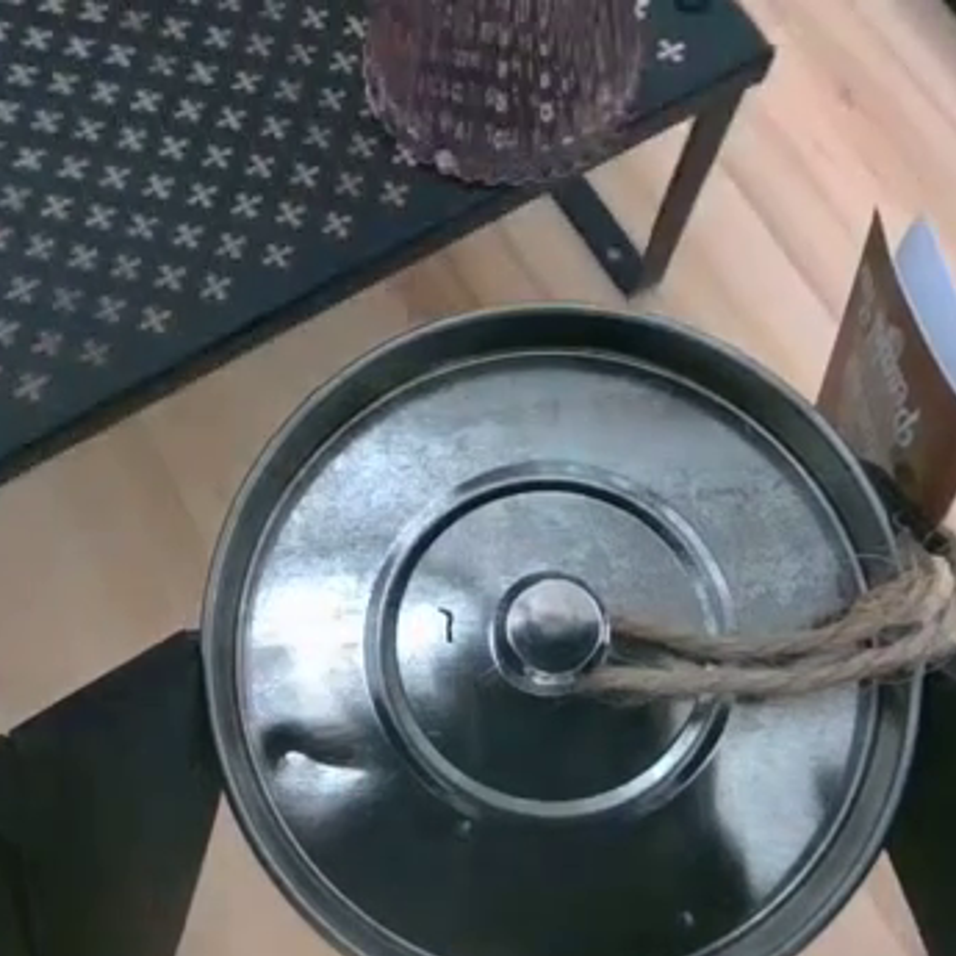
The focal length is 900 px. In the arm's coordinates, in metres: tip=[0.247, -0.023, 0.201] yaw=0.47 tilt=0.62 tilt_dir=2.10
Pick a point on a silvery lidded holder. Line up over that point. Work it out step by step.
Silvery lidded holder: pixel (552, 652)
Spot straight below the gripper: (531, 656)
Gap right in the picture ≈ 0.001 m
Gap up in the picture ≈ -0.002 m
Picture right, in the arm's axes = (cos(yaw), sin(yaw)) = (cos(0.47), sin(0.47)) = (0.892, 0.453)
Picture up, in the arm's axes = (-sin(yaw), cos(yaw)) = (-0.453, 0.892)
Move = gap right · picture right + gap up · picture up = 0.001 · (0.892, 0.453) + (-0.002) · (-0.453, 0.892) = (0.002, -0.001) m
Goal = tip + move = (0.247, -0.023) + (0.002, -0.001) = (0.249, -0.024) m
Distance to move = √(0.002² + (-0.001)²) = 0.002 m
Already lined up (within 0.02 m)? 0.002 < 0.02, so yes
